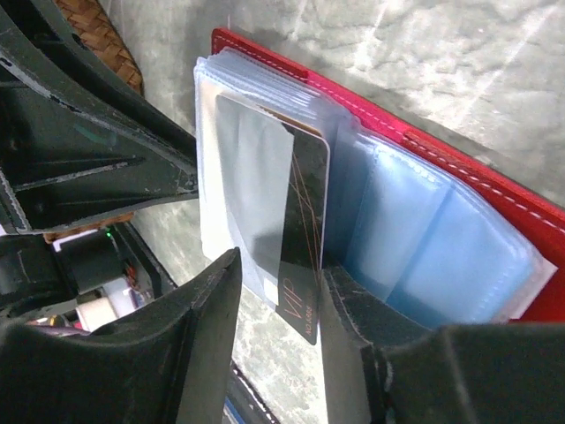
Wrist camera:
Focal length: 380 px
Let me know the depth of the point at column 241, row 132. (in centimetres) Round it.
13 centimetres
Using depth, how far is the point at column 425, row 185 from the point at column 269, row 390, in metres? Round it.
0.21 metres
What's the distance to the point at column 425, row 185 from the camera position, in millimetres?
96 millimetres
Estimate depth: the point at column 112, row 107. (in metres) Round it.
0.17 metres
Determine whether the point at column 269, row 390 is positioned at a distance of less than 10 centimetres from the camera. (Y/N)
N
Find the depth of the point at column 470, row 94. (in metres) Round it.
0.09 metres
